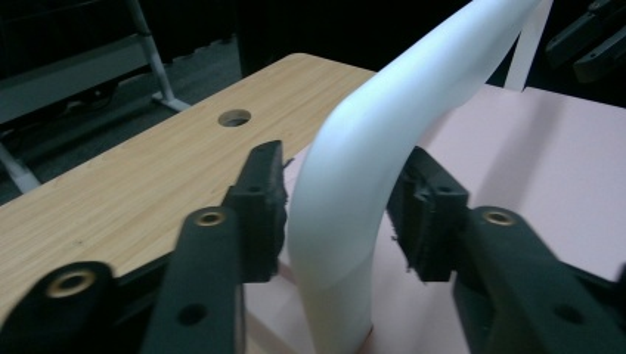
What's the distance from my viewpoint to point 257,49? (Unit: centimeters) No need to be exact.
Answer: About 143 cm
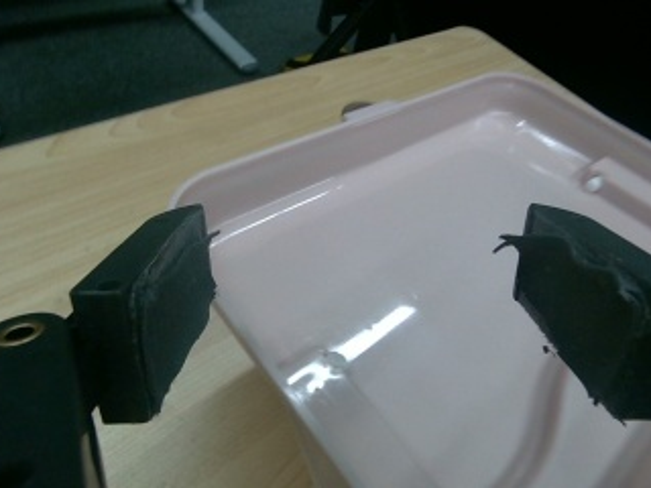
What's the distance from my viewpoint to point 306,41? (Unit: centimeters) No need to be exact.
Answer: About 164 cm
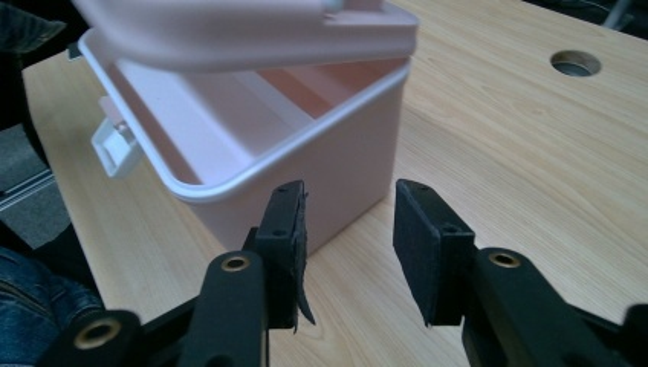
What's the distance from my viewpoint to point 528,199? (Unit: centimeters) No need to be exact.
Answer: About 28 cm
